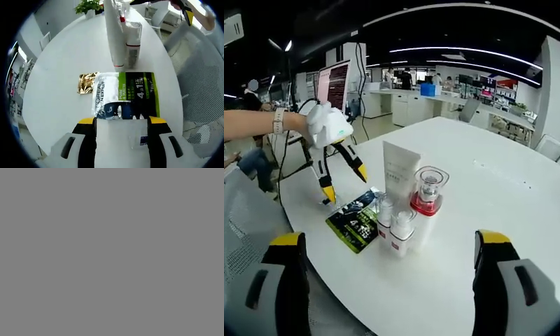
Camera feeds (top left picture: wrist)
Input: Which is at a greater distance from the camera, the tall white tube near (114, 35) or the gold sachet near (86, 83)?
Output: The gold sachet.
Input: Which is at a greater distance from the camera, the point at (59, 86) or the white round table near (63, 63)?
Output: The white round table near (63, 63).
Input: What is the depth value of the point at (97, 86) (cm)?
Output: 18.1 centimetres.
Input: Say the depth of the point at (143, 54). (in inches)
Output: 8.5 inches.
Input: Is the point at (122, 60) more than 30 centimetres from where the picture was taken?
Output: No.
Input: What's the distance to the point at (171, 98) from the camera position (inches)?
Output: 6.1 inches.
